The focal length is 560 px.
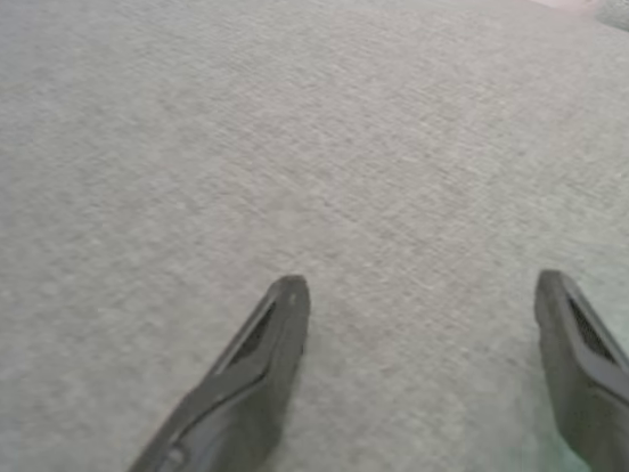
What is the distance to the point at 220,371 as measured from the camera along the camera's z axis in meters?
0.085

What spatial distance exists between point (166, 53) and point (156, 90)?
0.091 ft

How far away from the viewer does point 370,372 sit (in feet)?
0.331

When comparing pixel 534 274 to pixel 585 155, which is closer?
pixel 534 274

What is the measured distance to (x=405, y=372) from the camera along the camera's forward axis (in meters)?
0.100

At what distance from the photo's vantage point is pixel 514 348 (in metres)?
0.101

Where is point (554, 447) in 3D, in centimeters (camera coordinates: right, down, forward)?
(3.9, 3.5, 8.6)

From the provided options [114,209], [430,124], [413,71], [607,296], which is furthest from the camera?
[413,71]

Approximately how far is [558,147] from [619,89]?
5.3cm

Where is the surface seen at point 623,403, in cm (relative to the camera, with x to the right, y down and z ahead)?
(4.1, 2.2, 6.8)

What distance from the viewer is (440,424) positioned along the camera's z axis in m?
0.092

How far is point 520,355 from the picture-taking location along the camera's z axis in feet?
0.328

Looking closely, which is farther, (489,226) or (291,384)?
(489,226)

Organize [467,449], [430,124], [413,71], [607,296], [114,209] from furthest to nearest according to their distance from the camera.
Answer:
[413,71], [430,124], [114,209], [607,296], [467,449]

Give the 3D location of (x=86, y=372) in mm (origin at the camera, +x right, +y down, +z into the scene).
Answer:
(-40, 24, 108)

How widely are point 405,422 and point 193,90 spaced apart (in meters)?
0.128

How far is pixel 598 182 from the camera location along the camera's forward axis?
0.137 metres

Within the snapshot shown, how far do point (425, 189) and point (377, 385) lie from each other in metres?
0.057

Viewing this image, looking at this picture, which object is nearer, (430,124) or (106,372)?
(106,372)

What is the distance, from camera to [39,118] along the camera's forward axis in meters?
0.175

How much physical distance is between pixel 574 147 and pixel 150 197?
0.372 ft

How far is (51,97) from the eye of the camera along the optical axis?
18.3 cm

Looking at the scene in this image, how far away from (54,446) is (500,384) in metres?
0.075
